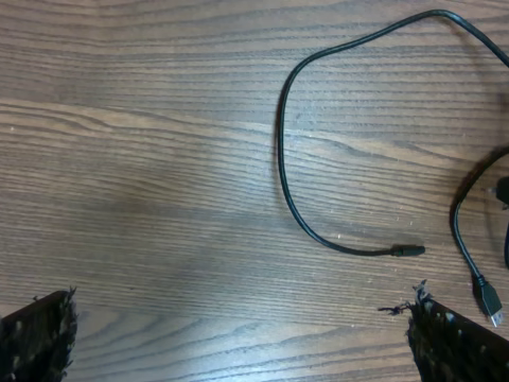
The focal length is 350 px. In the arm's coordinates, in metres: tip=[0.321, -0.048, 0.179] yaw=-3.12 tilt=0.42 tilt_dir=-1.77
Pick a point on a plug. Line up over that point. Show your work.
Plug: pixel (487, 297)
Going straight down, the gripper lands at: (223, 222)
Error right in the picture ≈ 0.234 m
Error up in the picture ≈ -0.067 m
Picture right, in the arm's axes = (cos(yaw), sin(yaw)) = (cos(-3.12), sin(-3.12)) = (-1.000, -0.022)
Picture up, in the arm's axes = (-sin(yaw), cos(yaw)) = (0.022, -1.000)
Move = error right × picture right + error up × picture up = 0.234 × (-1.000, -0.022) + (-0.067) × (0.022, -1.000) = (-0.235, 0.062) m
New position = tip + move = (0.321, -0.048) + (-0.235, 0.062) = (0.086, 0.014) m
Length of the move = √((-0.235)² + 0.062²) = 0.243 m
Lined up before moving (within 0.02 m)? 0.243 ≥ 0.02, so no
